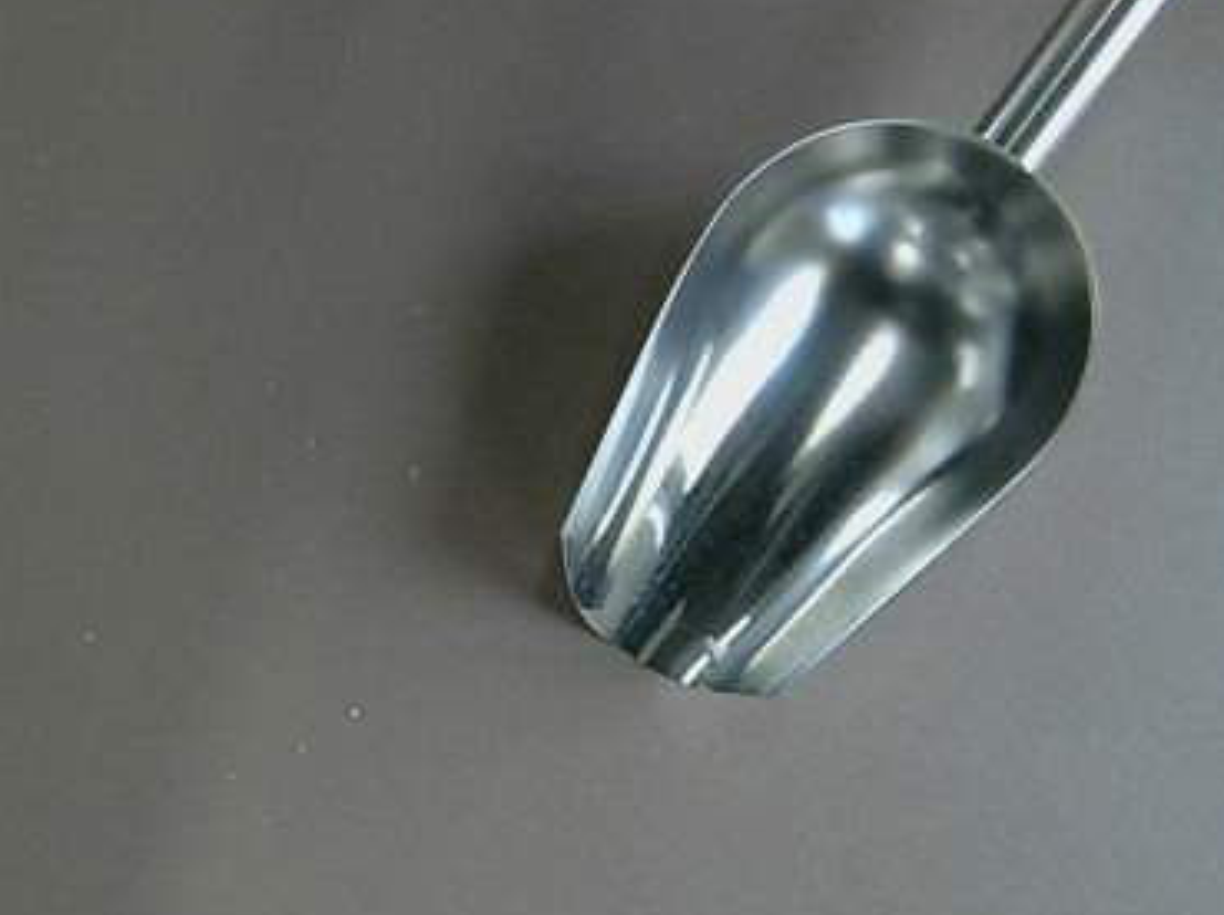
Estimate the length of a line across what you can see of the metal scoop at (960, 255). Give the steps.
Physical span ≈ 8.6 cm
Opposite edges: (769, 156), (1092, 325)
Span in pixels = √((1092 - 769)² + (325 - 156)²) = 365 px
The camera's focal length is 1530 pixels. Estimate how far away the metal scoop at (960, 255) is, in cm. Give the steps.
Depth = focal length × physical span / span in pixels = 1530 × 8.6 / 365 = 36.0 cm
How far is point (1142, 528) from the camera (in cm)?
40.5
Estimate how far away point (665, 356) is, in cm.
37.0
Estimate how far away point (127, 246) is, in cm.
39.8
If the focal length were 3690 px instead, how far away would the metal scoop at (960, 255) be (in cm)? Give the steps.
Depth = focal length × physical span / span in pixels = 3690 × 8.6 / 365 = 86.9 cm
